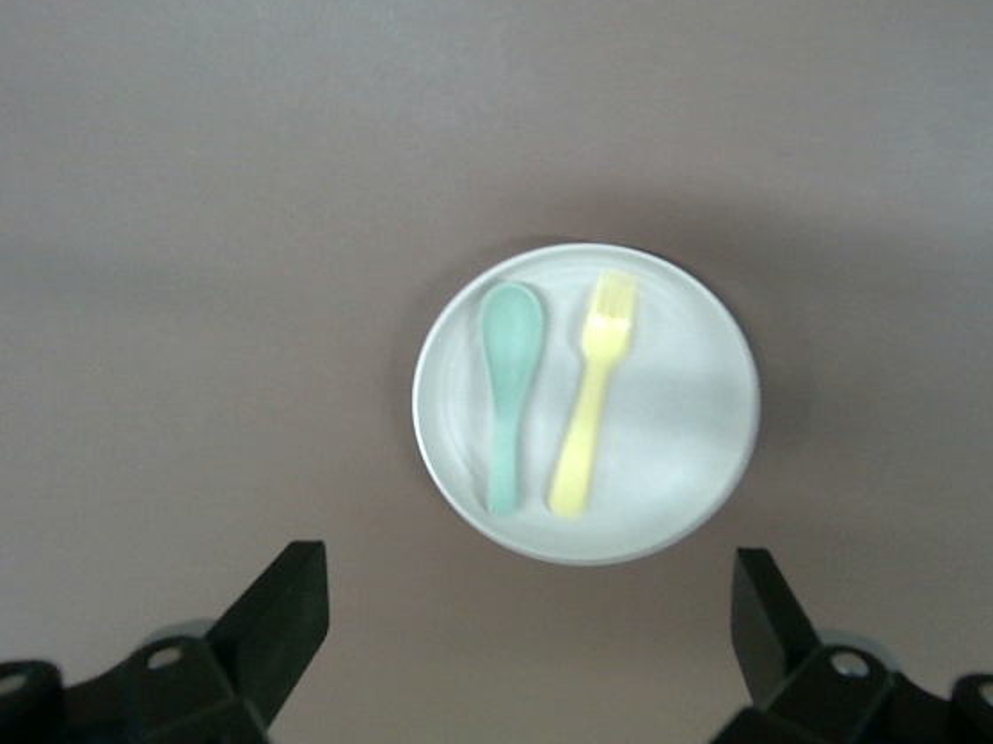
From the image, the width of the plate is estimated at 21 centimetres.
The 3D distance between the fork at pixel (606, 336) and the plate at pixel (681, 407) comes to 7 centimetres.
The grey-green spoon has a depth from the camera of 40 centimetres.
